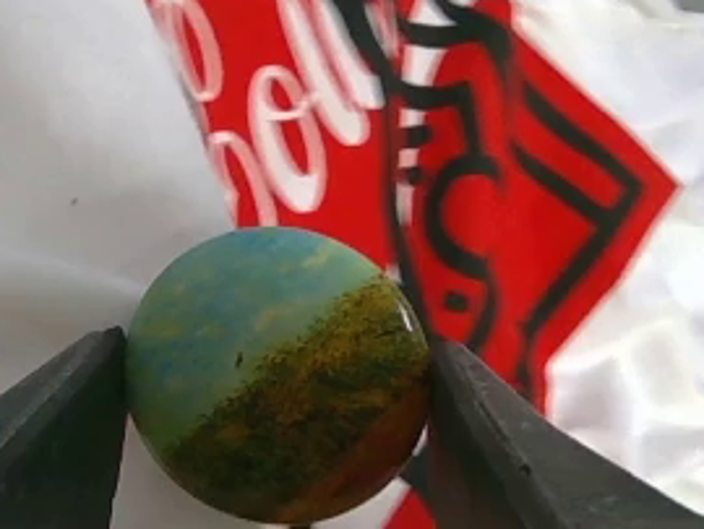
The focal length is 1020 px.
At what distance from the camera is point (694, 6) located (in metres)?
0.435

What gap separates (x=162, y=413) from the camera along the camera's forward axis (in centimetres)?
13.3

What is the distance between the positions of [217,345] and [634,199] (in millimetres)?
241

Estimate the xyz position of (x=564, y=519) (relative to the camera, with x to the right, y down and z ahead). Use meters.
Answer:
(0.017, 0.021, 0.085)

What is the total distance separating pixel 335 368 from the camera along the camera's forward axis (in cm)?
13.2

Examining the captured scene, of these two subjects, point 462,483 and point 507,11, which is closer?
point 462,483

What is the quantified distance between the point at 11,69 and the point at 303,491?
87 mm

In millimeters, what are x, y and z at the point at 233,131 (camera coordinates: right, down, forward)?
(-32, -35, 269)

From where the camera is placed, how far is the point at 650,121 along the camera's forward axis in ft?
1.275

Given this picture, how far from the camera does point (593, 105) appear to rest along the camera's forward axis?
34.3cm

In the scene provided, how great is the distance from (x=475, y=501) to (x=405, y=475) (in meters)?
0.162

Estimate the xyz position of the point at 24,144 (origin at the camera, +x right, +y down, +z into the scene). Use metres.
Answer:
(-0.054, -0.020, 0.166)

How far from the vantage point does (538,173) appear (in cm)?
34.0

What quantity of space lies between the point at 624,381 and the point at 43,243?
243mm

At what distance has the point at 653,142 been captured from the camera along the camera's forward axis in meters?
0.389

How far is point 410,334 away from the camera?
13.7 centimetres

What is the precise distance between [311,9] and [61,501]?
0.661 ft

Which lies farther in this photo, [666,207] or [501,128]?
[666,207]

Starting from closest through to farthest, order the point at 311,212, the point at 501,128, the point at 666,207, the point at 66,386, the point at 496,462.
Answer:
the point at 496,462 → the point at 66,386 → the point at 311,212 → the point at 501,128 → the point at 666,207

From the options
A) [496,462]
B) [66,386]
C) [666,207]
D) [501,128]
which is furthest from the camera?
[666,207]

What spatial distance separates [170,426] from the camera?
13.2 cm

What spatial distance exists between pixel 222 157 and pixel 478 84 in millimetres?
93

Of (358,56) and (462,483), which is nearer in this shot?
(462,483)
